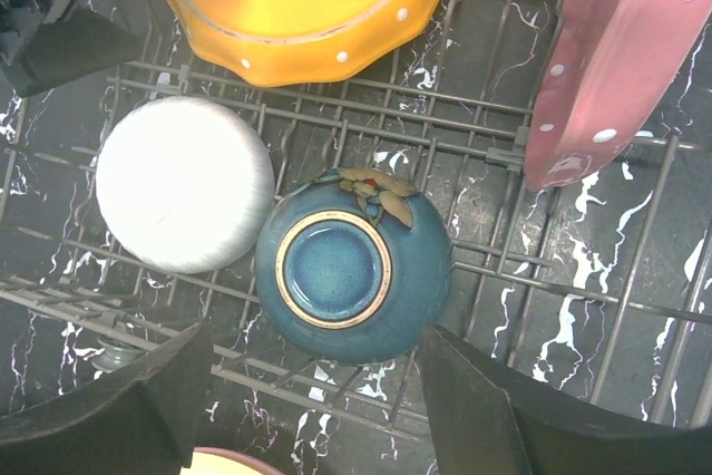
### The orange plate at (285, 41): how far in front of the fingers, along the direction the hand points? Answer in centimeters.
Approximately 19.1 centimeters.

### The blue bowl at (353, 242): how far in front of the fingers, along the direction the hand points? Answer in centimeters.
Approximately 8.7 centimeters.

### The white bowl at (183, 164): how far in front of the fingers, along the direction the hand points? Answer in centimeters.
Approximately 14.2 centimeters.

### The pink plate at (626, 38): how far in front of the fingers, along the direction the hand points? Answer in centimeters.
Approximately 4.7 centimeters.

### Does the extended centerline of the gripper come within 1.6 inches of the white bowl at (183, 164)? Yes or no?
No.

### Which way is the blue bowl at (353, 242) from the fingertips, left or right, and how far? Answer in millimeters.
Right: 20 millimeters.

